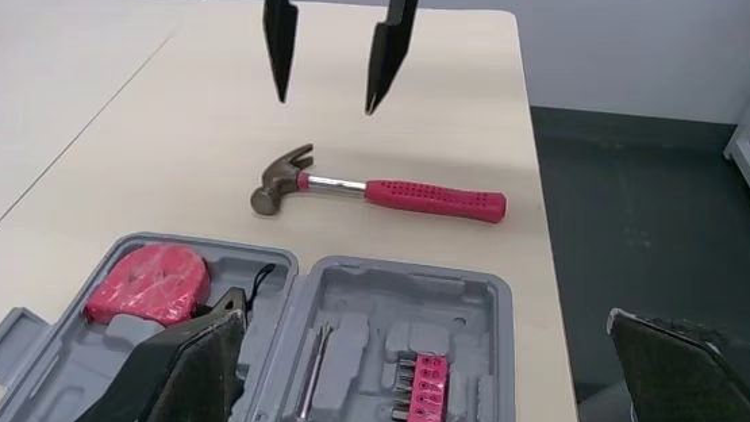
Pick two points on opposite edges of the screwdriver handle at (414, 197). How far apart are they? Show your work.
True span ≈ 10.2 cm
Opposite edges: (365, 191), (506, 209)
Span in the image = √((506 − 365)² + (209 − 191)²) = 142 px
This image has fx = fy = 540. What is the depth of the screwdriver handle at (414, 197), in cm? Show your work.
Depth = focal length × true span / span in the image = 540 × 10.2 / 142 = 38.8 cm
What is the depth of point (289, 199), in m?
0.397
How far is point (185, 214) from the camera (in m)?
0.384
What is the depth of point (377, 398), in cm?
27.5
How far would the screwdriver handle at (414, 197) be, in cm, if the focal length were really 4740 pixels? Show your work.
Depth = focal length × true span / span in the image = 4740 × 10.2 / 142 = 340.5 cm
